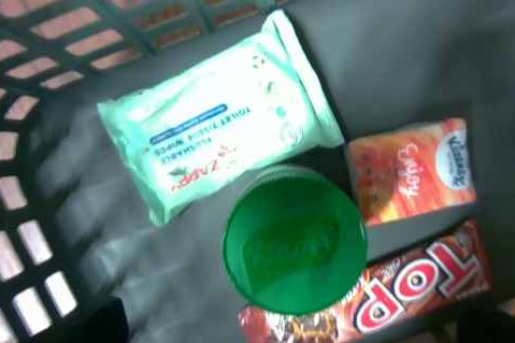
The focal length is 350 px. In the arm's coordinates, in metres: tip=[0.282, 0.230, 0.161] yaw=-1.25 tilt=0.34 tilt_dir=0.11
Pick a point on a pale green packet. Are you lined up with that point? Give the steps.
Pale green packet: at (238, 114)
Spot straight below the gripper: (277, 256)
Offset right in the image ≈ -0.021 m
Offset up in the image ≈ 0.066 m
Image right, in the arm's axes = (cos(yaw), sin(yaw)) = (cos(-1.25), sin(-1.25)) = (0.315, -0.949)
Image up, in the arm's axes = (-sin(yaw), cos(yaw)) = (0.949, 0.315)
Move = offset right × image right + offset up × image up = -0.021 × (0.315, -0.949) + 0.066 × (0.949, 0.315) = (0.056, 0.041) m
New position = tip + move = (0.282, 0.230) + (0.056, 0.041) = (0.338, 0.271) m
Distance to move = √(0.056² + 0.041²) = 0.069 m
Lined up (within 0.02 m)? 0.069 ≥ 0.02, so no
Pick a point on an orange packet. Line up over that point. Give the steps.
Orange packet: at (412, 182)
Spot straight below the gripper: (277, 256)
Offset right in the image ≈ 0.083 m
Offset up in the image ≈ 0.027 m
Image right, in the arm's axes = (cos(yaw), sin(yaw)) = (cos(-1.25), sin(-1.25)) = (0.315, -0.949)
Image up, in the arm's axes = (-sin(yaw), cos(yaw)) = (0.949, 0.315)
Move = offset right × image right + offset up × image up = 0.083 × (0.315, -0.949) + 0.027 × (0.949, 0.315) = (0.052, -0.070) m
New position = tip + move = (0.282, 0.230) + (0.052, -0.070) = (0.334, 0.160) m
Distance to move = √(0.052² + (-0.070)²) = 0.087 m
Lined up before the move (within 0.02 m)? 0.087 ≥ 0.02, so no
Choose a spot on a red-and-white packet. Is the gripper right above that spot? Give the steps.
Red-and-white packet: at (439, 273)
Spot straight below the gripper: (277, 256)
Offset right in the image ≈ 0.110 m
Offset up in the image ≈ -0.034 m
Image right, in the arm's axes = (cos(yaw), sin(yaw)) = (cos(-1.25), sin(-1.25)) = (0.315, -0.949)
Image up, in the arm's axes = (-sin(yaw), cos(yaw)) = (0.949, 0.315)
Move = offset right × image right + offset up × image up = 0.110 × (0.315, -0.949) + (-0.034) × (0.949, 0.315) = (0.002, -0.115) m
New position = tip + move = (0.282, 0.230) + (0.002, -0.115) = (0.284, 0.115) m
Distance to move = √(0.002² + (-0.115)²) = 0.115 m
Lined up (within 0.02 m)? 0.115 ≥ 0.02, so no
